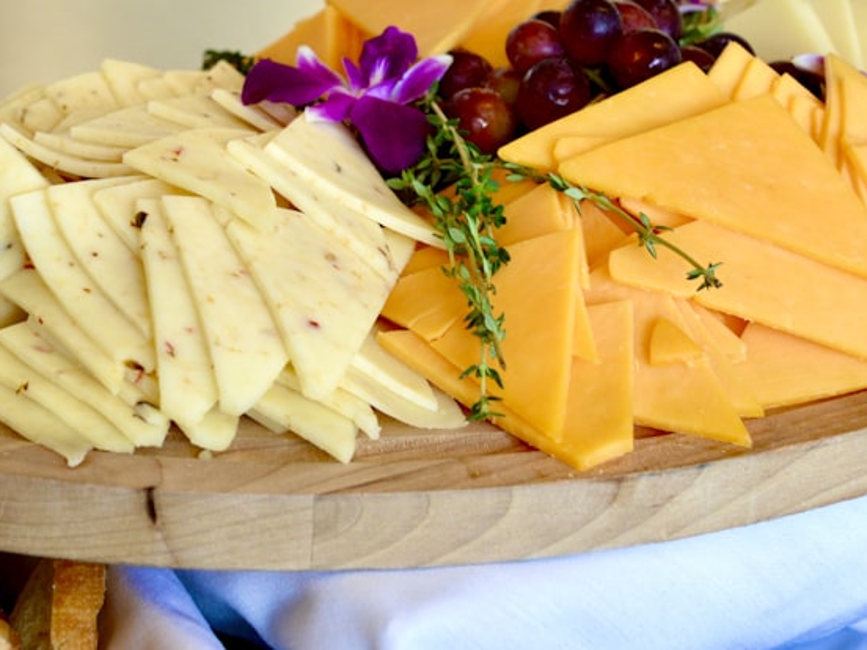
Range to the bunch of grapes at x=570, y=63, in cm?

Its depth is about 61.2 cm.

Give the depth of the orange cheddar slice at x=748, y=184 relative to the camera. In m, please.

It's roughly 0.556 m from the lens.

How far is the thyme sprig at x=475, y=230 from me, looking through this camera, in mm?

The camera is 526 mm from the thyme sprig at x=475, y=230.

